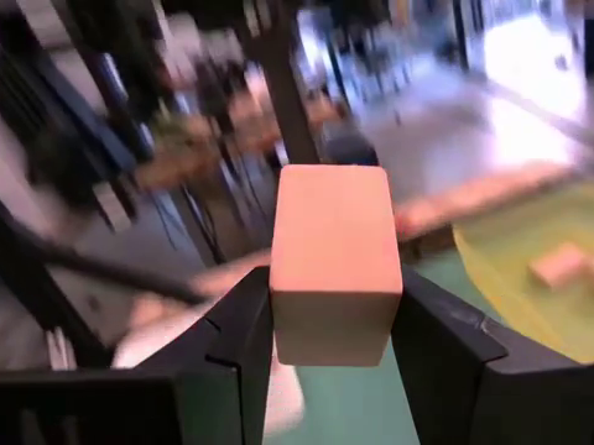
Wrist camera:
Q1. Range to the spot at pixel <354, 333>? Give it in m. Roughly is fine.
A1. ~0.11 m

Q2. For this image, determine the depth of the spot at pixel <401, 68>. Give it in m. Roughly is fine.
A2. ~4.14 m

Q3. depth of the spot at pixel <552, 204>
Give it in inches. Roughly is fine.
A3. ~20 in

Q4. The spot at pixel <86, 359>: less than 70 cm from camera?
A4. yes

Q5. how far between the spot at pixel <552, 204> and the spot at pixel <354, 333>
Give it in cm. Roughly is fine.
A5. ~51 cm

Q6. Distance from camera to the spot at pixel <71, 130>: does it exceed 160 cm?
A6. yes

